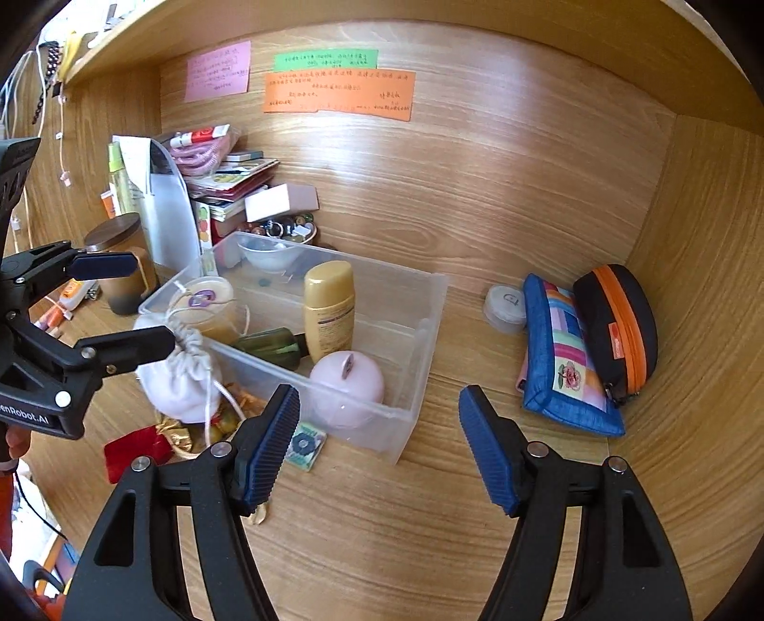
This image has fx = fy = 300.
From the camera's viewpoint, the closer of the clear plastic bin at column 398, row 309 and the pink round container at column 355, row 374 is the pink round container.
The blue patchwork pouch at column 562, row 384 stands 2.8 inches high.
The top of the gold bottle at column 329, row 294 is 4.2 inches above the table.
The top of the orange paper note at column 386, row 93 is 10.3 inches above the table.
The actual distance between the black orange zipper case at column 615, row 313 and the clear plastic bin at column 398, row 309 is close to 8.9 inches.
